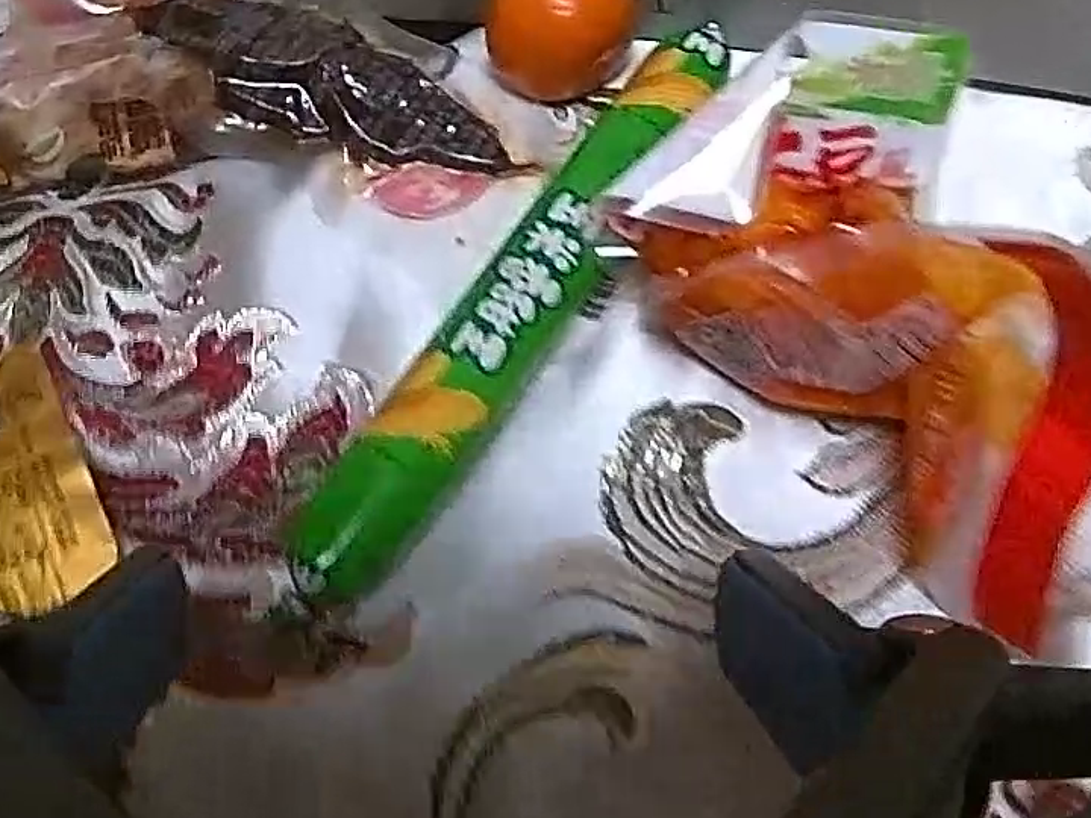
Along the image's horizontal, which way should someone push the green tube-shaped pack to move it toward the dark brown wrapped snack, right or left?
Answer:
left
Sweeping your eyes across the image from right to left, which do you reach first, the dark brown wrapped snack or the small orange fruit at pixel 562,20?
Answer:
the small orange fruit
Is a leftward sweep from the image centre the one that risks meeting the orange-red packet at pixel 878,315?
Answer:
no
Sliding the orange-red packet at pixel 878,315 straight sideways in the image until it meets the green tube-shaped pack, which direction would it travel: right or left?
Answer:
left
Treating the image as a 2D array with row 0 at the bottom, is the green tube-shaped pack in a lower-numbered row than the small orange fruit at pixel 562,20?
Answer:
yes
